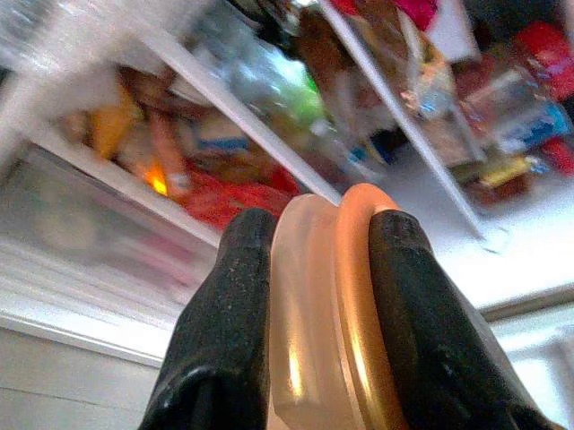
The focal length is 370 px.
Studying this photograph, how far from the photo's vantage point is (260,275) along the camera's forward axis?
71mm

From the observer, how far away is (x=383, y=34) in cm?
36.5

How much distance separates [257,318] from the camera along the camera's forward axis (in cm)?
6.1

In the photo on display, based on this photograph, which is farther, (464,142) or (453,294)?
(464,142)

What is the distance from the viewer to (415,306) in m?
0.06

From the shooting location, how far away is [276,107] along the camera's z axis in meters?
0.65

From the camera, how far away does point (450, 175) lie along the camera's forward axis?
0.59 metres

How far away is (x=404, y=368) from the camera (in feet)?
0.20

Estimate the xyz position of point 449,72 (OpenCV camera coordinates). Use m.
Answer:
(0.185, -0.166, 0.420)

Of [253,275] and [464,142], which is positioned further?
[464,142]

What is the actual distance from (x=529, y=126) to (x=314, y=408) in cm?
56.2

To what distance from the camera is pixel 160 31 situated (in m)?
0.36

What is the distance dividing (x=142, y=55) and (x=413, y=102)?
0.30 m

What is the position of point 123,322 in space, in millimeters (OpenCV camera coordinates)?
(-355, 227, 770)

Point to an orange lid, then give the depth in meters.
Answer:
(359, 296), 0.073 meters

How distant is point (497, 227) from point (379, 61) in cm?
40.9

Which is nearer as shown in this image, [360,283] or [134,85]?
[360,283]

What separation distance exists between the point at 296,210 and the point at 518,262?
0.63 meters
